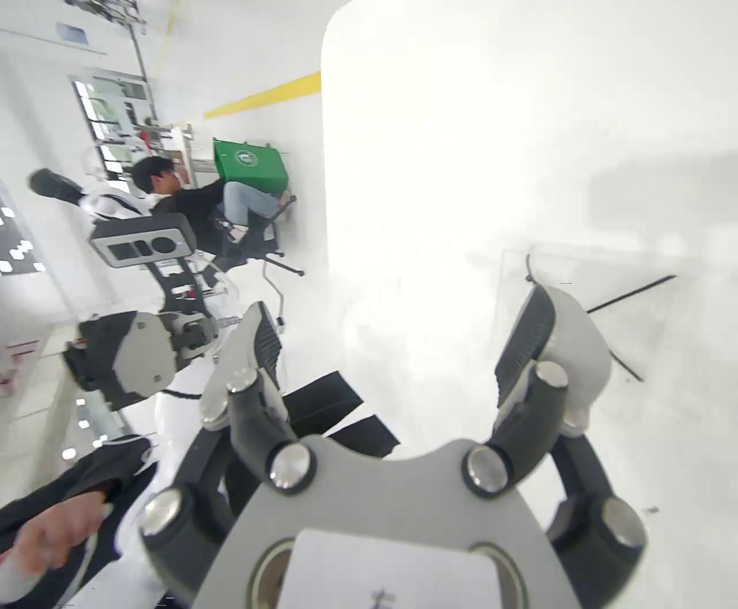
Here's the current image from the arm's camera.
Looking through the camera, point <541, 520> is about 247 mm away.
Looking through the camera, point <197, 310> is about 297 mm away.
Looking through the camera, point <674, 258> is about 144 mm away.
